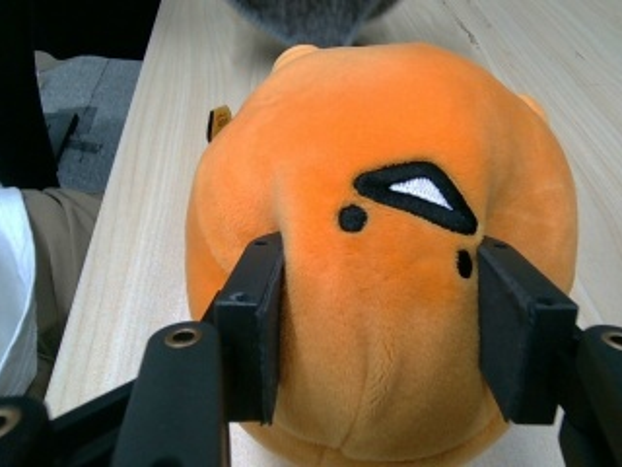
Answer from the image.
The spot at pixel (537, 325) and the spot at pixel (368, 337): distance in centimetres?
2.8 cm
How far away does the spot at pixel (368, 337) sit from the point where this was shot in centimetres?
7.5 cm
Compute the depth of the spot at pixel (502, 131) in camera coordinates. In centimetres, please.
9.8 cm
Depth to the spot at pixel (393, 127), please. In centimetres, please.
8.5 cm
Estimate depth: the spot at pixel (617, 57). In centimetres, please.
32.9 cm
